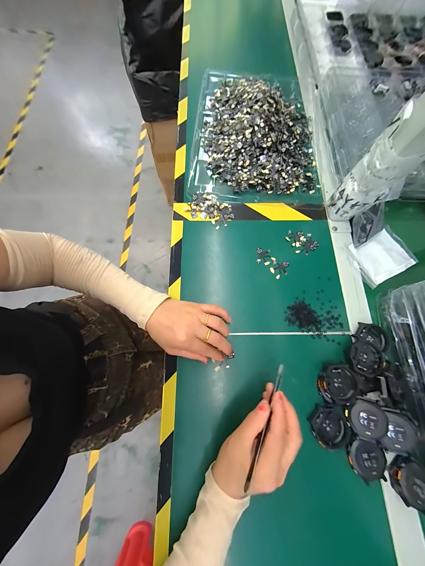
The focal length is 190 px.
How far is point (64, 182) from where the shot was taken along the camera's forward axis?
135.2 centimetres

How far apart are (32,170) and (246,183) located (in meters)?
1.71

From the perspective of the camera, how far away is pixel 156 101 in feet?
2.46

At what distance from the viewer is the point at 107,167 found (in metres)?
1.48

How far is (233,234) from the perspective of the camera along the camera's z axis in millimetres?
357

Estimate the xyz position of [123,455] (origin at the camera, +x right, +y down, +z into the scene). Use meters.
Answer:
(-0.433, 0.840, 0.931)

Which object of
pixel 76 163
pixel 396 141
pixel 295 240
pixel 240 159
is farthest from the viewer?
pixel 76 163

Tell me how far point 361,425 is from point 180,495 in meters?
0.26

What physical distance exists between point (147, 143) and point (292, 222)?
4.945 ft

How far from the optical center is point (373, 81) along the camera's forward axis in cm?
43.9

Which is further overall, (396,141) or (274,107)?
(274,107)

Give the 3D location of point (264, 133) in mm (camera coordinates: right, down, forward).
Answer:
(108, -310, 396)

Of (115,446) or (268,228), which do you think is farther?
(115,446)

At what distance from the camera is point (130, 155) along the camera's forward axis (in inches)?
56.46

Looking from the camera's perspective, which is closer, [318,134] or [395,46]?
[318,134]

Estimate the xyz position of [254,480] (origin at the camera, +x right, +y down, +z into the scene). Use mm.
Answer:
(42, 196, 190)

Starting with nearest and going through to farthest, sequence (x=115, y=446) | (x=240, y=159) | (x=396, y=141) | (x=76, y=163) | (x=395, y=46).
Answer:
1. (x=396, y=141)
2. (x=240, y=159)
3. (x=395, y=46)
4. (x=115, y=446)
5. (x=76, y=163)

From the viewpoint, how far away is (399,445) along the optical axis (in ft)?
0.84

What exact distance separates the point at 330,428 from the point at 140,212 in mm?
1446

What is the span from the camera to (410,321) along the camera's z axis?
0.29 metres

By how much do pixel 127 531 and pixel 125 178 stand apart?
1925 mm

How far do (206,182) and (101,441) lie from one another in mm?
568

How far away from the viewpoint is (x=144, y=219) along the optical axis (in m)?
1.31
